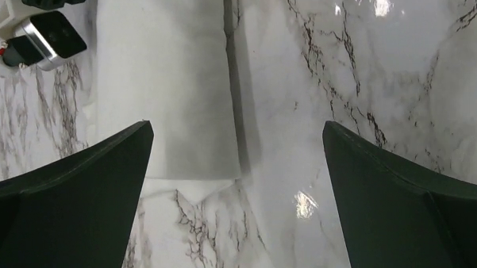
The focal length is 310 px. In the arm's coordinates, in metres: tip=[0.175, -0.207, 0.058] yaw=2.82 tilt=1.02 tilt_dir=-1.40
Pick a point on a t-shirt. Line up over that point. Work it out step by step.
T-shirt: at (168, 54)
Spot straight below the gripper: (283, 119)
Gap right in the picture ≈ -0.043 m
Gap up in the picture ≈ 0.037 m
Picture right, in the arm's axes = (cos(yaw), sin(yaw)) = (cos(2.82), sin(2.82)) = (-0.949, 0.316)
Picture up, in the arm's axes = (-sin(yaw), cos(yaw)) = (-0.316, -0.949)
Move = gap right × picture right + gap up × picture up = -0.043 × (-0.949, 0.316) + 0.037 × (-0.316, -0.949) = (0.029, -0.049) m
Target = tip + move = (0.175, -0.207) + (0.029, -0.049) = (0.204, -0.256) m
Distance to move = √(0.029² + (-0.049)²) = 0.057 m
Lined up already (within 0.02 m)? 0.057 ≥ 0.02, so no
